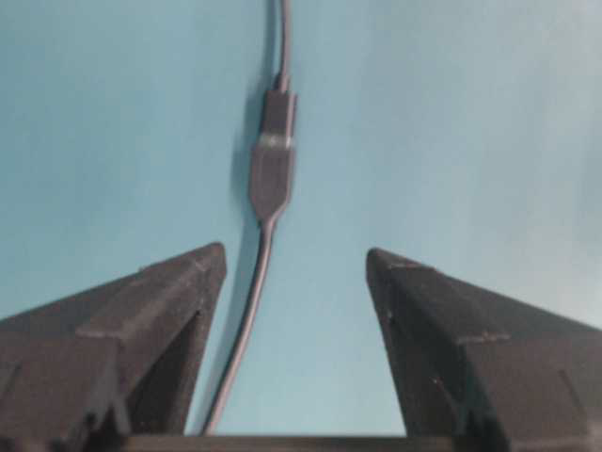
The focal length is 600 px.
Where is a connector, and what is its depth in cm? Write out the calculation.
Location: (273, 160)
Edge pixels: (266, 221), (279, 92)
Size in pixels = sqrt((279 - 266)**2 + (221 - 92)**2) = 130 px
Actual size ~ 5.4 cm
Depth = focal length * actual size / size in pixels = 600 * 5.4 / 130 = 24.9 cm
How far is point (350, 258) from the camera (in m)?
0.266
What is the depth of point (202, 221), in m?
0.255
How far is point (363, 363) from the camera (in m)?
0.280
